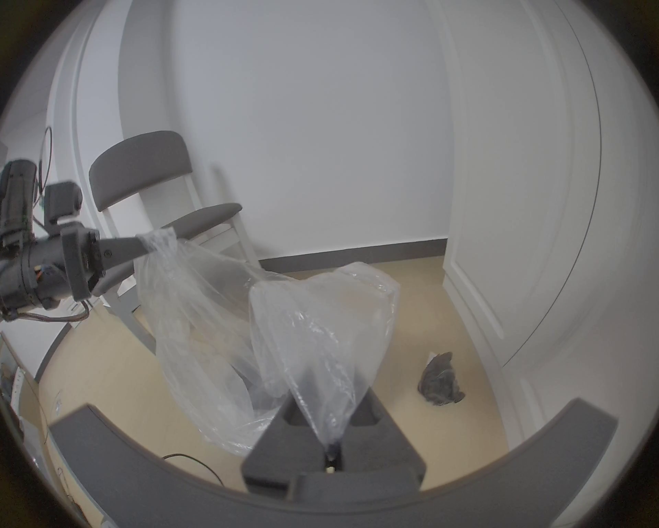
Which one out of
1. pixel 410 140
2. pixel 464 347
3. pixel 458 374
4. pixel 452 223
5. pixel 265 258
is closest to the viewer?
pixel 458 374

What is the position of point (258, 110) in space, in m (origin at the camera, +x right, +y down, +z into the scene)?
(-0.265, -0.580, 0.512)

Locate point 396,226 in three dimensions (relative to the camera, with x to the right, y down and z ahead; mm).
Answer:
(295, -162, 733)

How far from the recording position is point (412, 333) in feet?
1.62

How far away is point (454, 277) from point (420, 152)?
1.547 feet

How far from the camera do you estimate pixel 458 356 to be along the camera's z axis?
38.9 centimetres

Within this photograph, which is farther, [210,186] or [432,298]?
[210,186]

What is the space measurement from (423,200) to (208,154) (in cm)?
94.2

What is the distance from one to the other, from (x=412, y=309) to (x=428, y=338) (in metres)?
0.12

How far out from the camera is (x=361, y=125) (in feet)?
1.74

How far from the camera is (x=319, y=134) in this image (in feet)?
1.84

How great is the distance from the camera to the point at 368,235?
768mm

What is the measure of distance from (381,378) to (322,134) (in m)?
0.80

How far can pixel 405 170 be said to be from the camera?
0.60 metres

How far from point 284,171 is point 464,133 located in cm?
61.4

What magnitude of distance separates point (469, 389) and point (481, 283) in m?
0.27

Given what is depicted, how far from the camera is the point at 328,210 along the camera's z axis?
72.2 cm

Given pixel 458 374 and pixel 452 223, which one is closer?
pixel 458 374

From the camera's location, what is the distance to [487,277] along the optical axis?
0.33 metres

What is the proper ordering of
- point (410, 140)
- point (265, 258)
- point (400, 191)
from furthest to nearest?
point (265, 258), point (400, 191), point (410, 140)

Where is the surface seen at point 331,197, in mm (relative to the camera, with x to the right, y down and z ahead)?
(12, -269, 690)

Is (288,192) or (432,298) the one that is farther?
(288,192)

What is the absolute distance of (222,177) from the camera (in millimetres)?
664
